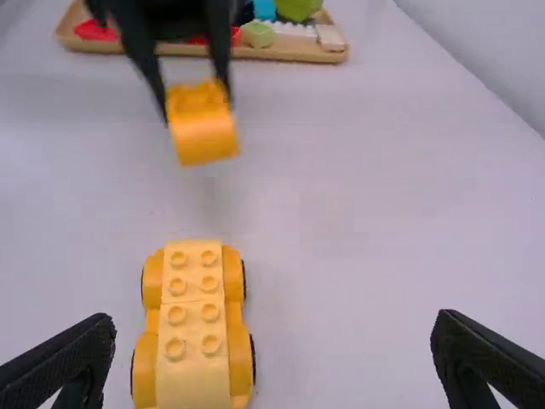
Query: Looking at the image, how far left or right of the fingertips is the wooden tray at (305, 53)? I need it in cm. Round it. Tell me briefly.
Result: Roughly 4 cm to the right for the wooden tray.
Query: With 20 cm more along my pointing direction, would I still be short of the boxy yellow block at (201, 121)?
Result: no
Query: Lateral offset direction of the boxy yellow block at (201, 121) relative to the TCP: left or right? Answer in a sentence.
Result: I'm going with left.
Query: Using the camera on my hand, how far up or down is the boxy yellow block at (201, 121) from where I point? I need it in cm. Round it. Tell me briefly.
Result: Looks like 4 cm up.
Query: If I'm looking through this camera, how far away is the wooden tray? I need it in cm. Round it. Tell me briefly.
Result: About 44 cm.
